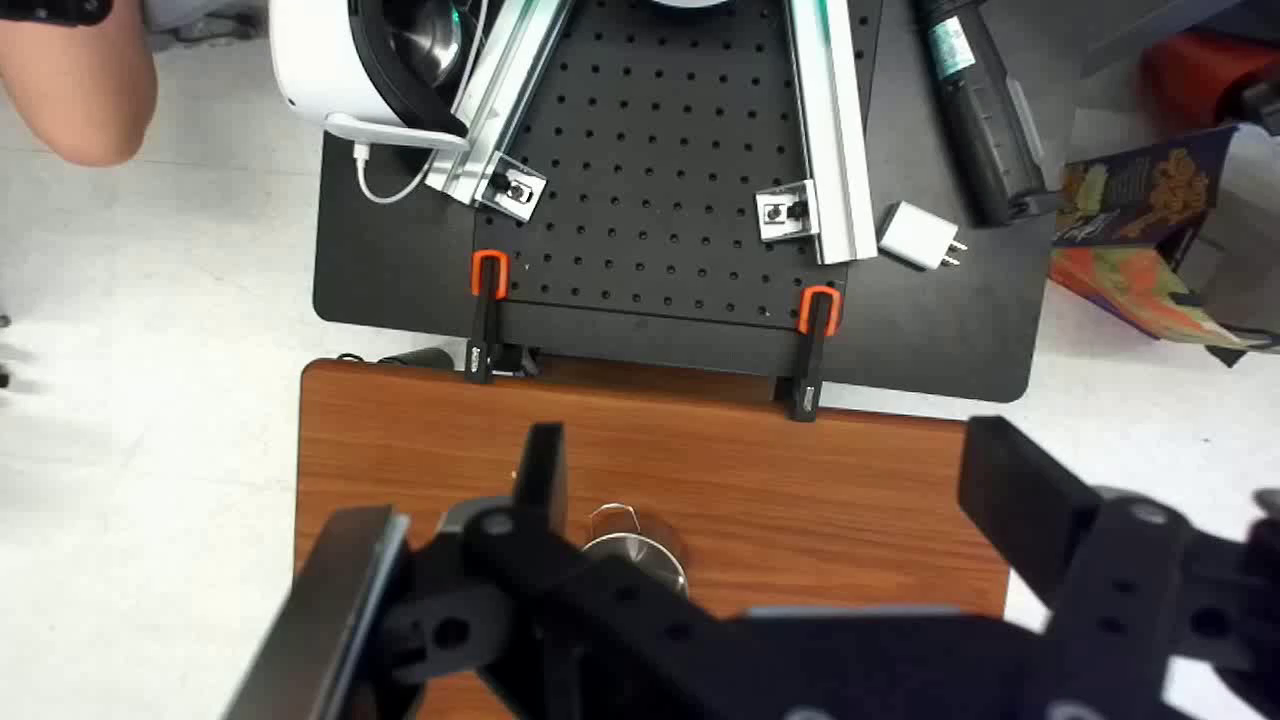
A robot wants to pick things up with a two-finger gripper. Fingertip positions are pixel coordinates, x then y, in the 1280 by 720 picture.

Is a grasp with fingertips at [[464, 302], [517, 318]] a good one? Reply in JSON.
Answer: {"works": true}

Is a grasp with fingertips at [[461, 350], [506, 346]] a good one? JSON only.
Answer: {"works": true}

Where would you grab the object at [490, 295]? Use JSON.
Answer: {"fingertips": [[467, 313], [513, 321]]}

